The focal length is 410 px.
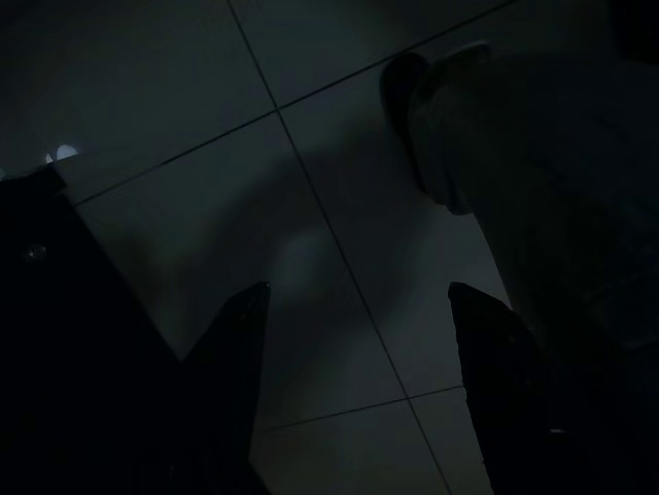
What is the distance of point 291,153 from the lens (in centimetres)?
57.4

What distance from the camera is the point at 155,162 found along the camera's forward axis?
0.607 m

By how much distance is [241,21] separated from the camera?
1.705 feet

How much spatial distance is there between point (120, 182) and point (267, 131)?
0.252 m

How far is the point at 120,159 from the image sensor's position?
61.2 cm

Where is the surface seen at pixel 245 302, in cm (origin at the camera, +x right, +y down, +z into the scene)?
(-2.0, 1.3, 9.7)

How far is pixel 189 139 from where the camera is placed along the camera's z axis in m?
0.587

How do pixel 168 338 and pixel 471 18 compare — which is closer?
pixel 471 18

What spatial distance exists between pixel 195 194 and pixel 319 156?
0.202m

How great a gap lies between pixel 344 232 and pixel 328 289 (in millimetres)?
103

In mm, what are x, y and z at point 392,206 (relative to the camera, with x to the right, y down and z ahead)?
(90, -61, 581)

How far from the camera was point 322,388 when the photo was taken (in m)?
0.761

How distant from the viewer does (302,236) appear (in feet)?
2.040

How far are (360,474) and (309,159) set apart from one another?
0.651 metres

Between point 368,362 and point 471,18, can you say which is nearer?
point 471,18

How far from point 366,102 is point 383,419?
564 mm

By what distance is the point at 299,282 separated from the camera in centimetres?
65.6

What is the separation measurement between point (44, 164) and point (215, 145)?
0.290 meters

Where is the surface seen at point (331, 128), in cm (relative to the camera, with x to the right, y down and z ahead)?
(0.2, -16.4, 55.3)

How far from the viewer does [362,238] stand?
608 millimetres

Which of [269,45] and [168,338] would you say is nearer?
[269,45]
